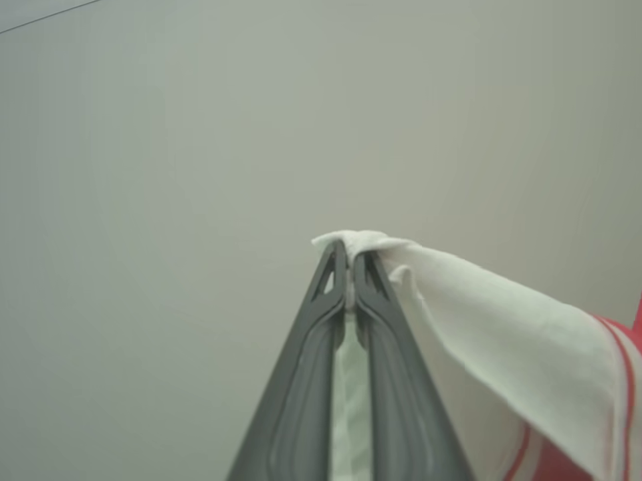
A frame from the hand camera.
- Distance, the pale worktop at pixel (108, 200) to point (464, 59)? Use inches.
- 20.1 inches
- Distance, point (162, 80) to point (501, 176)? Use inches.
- 18.6 inches
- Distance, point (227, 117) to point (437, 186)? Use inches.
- 11.3 inches
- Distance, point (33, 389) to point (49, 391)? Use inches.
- 0.7 inches
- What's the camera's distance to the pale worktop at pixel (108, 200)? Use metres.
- 0.411 metres
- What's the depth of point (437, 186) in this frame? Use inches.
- 16.3 inches
